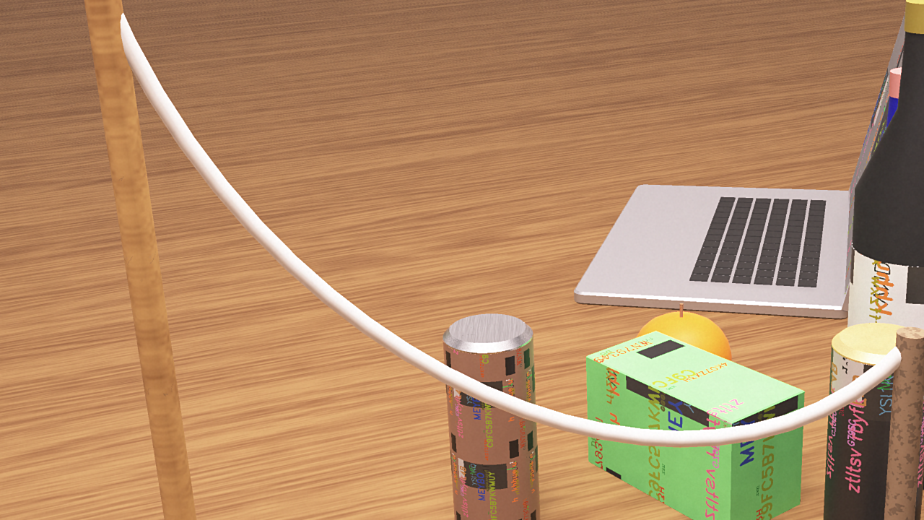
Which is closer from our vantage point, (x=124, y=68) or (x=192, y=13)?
(x=124, y=68)

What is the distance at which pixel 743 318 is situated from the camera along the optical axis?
1.06 metres

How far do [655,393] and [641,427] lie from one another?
0.03 m

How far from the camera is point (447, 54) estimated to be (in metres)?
2.38

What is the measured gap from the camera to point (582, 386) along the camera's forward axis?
0.95 metres

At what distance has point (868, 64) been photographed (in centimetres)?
206.1

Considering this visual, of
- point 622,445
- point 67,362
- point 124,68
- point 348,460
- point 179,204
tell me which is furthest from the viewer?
point 179,204

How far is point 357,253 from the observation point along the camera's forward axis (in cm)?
128.4

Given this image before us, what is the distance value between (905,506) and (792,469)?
189 millimetres

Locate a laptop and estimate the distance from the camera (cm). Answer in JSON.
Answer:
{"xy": [735, 244], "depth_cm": 120.5}

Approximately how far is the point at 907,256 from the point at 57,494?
1.877 feet

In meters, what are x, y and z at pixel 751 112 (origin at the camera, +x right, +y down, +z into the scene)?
(0.418, -0.213, 1.783)

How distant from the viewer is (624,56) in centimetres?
225.3

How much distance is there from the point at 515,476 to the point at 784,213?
66.1 cm

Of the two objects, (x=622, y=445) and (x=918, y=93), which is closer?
(x=918, y=93)

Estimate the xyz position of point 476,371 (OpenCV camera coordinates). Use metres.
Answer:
(0.008, 0.064, 0.705)

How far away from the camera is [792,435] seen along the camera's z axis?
0.75 m

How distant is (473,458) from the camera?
0.72m
